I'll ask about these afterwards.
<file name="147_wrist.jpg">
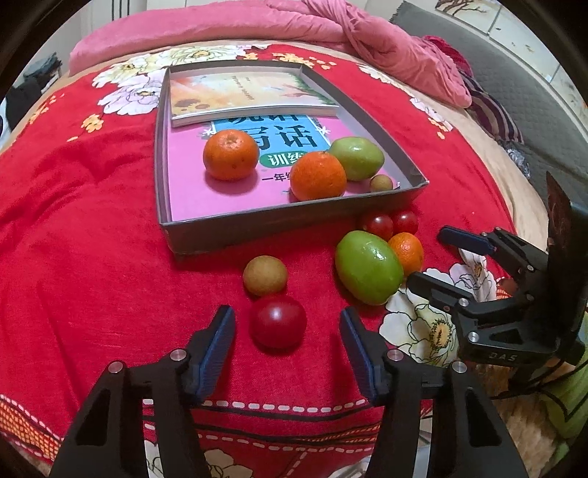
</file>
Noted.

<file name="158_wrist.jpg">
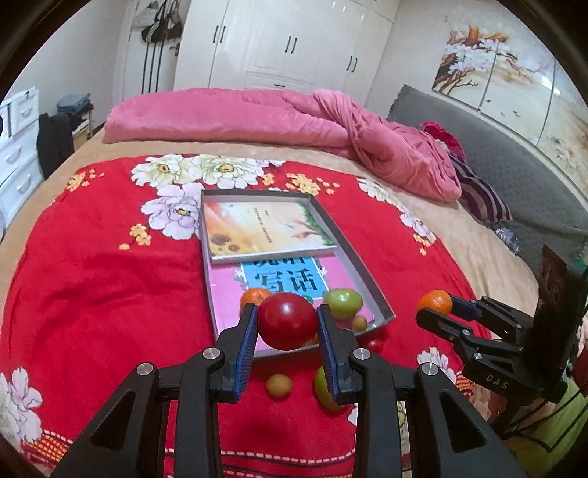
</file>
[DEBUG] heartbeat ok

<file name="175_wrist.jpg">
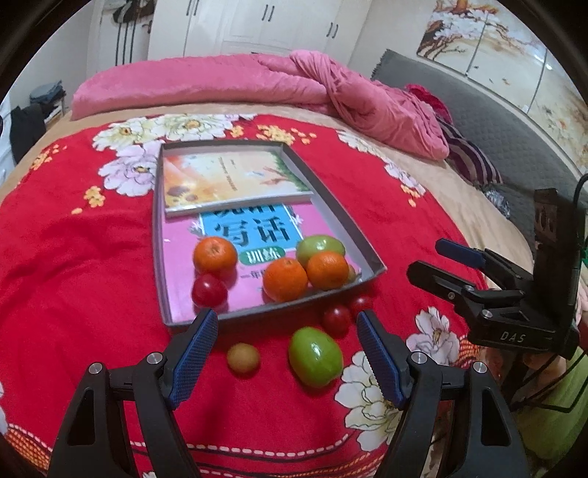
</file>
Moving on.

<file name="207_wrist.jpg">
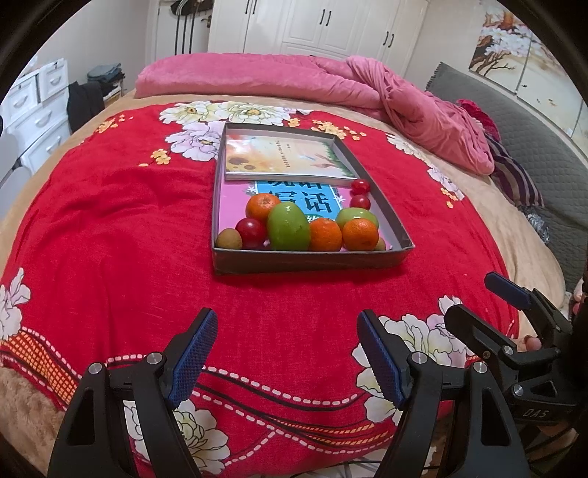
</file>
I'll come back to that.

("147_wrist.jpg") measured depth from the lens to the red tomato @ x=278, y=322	0.116 metres
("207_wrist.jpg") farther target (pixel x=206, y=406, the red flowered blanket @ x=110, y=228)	the red flowered blanket @ x=110, y=228
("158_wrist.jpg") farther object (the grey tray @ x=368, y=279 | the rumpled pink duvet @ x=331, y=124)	the rumpled pink duvet
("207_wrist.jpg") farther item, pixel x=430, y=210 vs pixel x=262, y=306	pixel x=430, y=210
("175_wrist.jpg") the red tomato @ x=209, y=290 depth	0.170 metres
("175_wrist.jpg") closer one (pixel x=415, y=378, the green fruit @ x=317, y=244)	pixel x=415, y=378
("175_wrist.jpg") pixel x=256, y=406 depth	0.150 metres
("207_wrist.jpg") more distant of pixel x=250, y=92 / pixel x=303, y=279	pixel x=250, y=92
